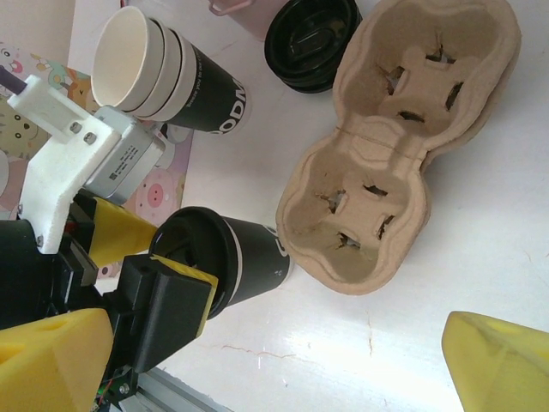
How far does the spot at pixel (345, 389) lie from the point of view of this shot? 293 mm.
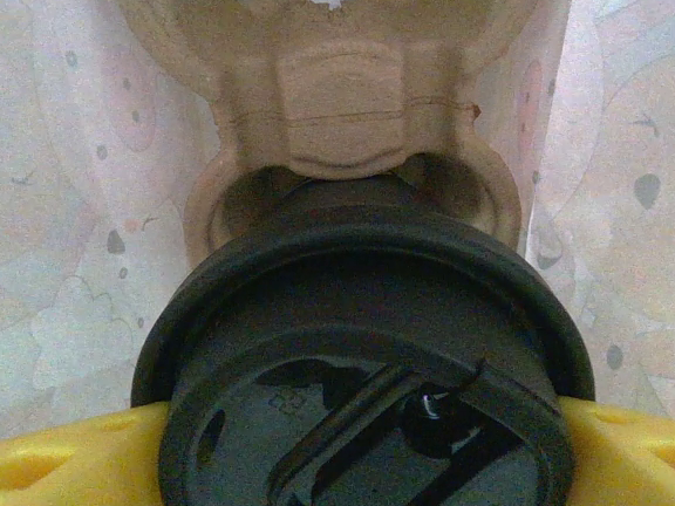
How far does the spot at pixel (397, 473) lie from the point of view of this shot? 79 mm.
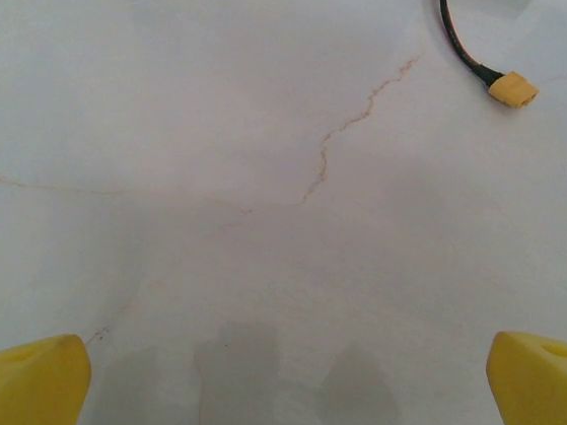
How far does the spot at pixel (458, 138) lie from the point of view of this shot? 180 mm.
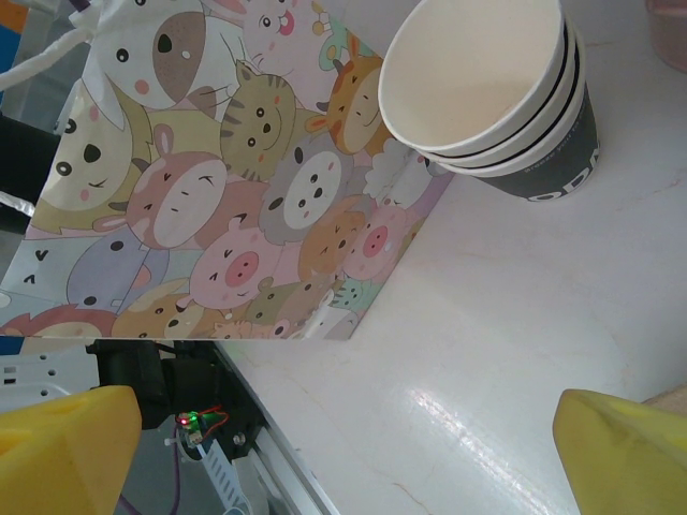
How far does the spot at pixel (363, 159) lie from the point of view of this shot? 268 mm.
